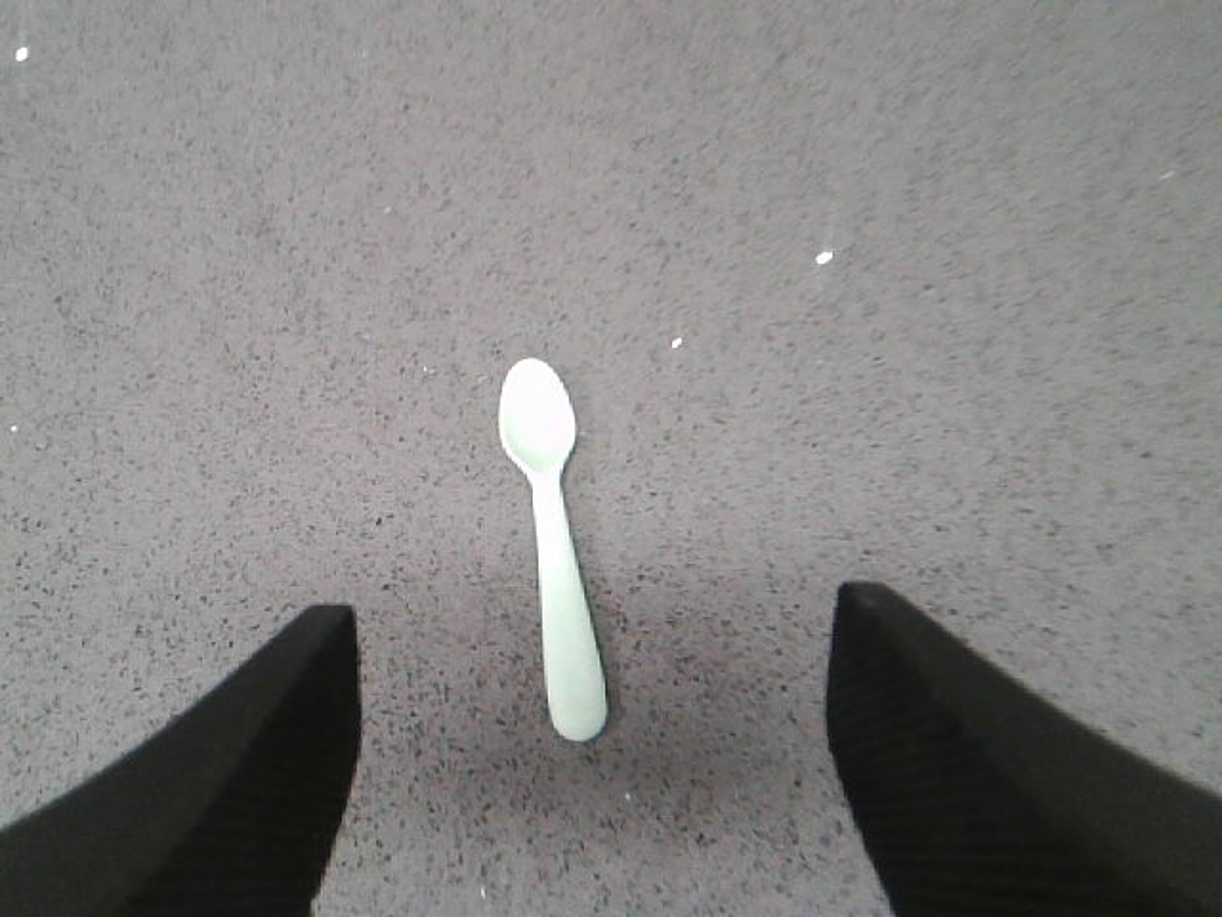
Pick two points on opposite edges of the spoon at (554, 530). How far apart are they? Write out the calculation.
True size: about 16.1 cm
Endpoints: (526, 359), (589, 738)
Apparent size = sqrt((589 - 526)^2 + (738 - 359)^2) = 384 px
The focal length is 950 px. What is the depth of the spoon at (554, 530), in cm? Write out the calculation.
Depth = focal length * true size / apparent size = 950 * 16.1 / 384 = 39.8 cm
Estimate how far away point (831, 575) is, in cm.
38.9
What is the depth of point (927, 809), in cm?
9.1
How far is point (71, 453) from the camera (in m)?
0.421
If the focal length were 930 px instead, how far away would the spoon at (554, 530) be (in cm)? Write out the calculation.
Depth = focal length * true size / apparent size = 930 * 16.1 / 384 = 39.0 cm
